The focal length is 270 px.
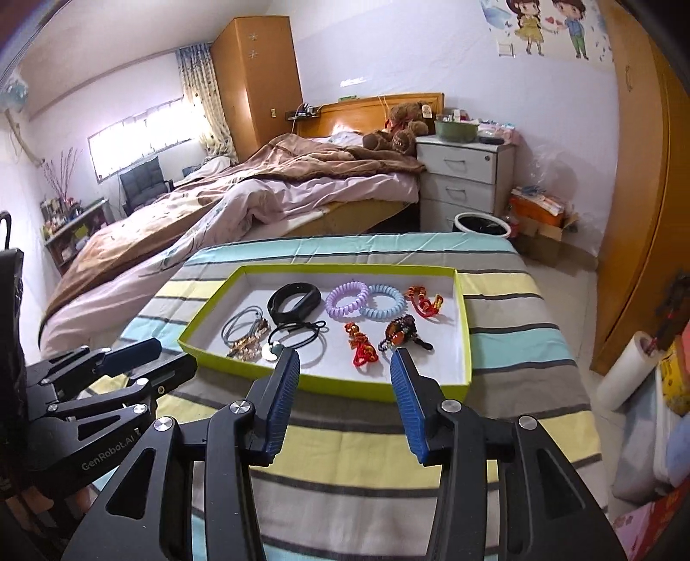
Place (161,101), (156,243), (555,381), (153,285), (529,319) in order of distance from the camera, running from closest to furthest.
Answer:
(555,381)
(529,319)
(153,285)
(156,243)
(161,101)

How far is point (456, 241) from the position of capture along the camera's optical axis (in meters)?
0.376

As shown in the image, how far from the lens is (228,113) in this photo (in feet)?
6.947

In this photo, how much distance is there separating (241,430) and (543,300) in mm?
333

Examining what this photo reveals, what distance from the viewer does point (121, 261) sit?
0.631 meters

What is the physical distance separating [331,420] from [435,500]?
102 millimetres

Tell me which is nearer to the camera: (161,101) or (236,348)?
(236,348)

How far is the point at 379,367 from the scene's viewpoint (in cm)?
22.5

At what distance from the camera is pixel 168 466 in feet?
0.159

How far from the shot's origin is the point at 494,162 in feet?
2.836

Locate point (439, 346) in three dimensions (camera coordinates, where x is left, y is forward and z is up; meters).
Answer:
(-0.090, 0.233, -0.053)

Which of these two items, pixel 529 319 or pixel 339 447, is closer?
pixel 339 447

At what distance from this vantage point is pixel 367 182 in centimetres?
99.4

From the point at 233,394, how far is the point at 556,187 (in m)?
1.594

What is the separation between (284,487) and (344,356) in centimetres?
13.0

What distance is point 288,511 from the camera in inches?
5.24

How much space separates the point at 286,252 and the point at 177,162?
2737 mm

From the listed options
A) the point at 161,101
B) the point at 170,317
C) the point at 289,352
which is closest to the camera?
the point at 289,352

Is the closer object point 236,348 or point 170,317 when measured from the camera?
point 236,348

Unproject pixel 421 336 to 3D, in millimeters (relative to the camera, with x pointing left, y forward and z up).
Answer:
(-75, 247, -45)

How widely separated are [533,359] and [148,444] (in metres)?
0.276

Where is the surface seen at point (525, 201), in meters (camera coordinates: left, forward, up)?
(-0.885, 1.015, 0.427)

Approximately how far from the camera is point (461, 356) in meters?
0.204
